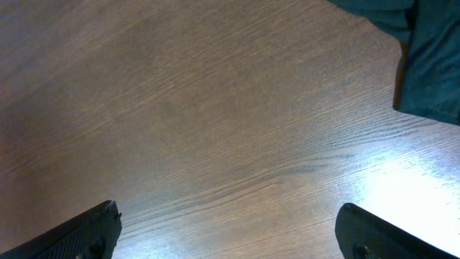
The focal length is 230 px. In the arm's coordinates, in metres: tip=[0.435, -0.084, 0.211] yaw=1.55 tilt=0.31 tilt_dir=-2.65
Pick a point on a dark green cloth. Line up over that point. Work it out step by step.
Dark green cloth: at (422, 21)
Spot straight below the gripper: (254, 129)
Error right in the image: about 0.173 m
Error up in the image: about 0.123 m
Image right, in the arm's axes = (cos(yaw), sin(yaw)) = (cos(1.55), sin(1.55)) = (0.021, 1.000)
Image up, in the arm's axes = (-sin(yaw), cos(yaw)) = (-1.000, 0.021)
Move = error right * image right + error up * image up = 0.173 * (0.021, 1.000) + 0.123 * (-1.000, 0.021) = (-0.119, 0.176) m
New position = tip + move = (0.435, -0.084) + (-0.119, 0.176) = (0.316, 0.092) m
Distance to move = sqrt((-0.119)^2 + 0.176^2) = 0.212 m
Already lined up (within 0.02 m)? 0.212 >= 0.02, so no
